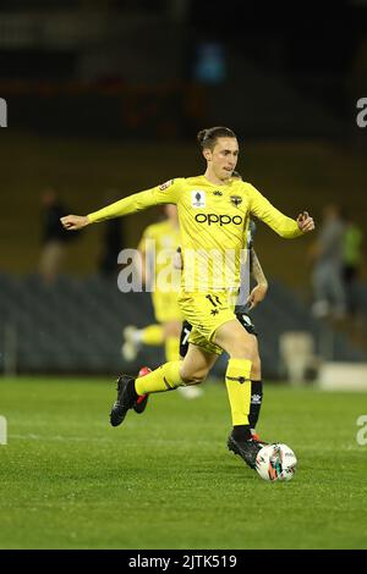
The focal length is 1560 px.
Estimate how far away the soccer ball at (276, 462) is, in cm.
981.2
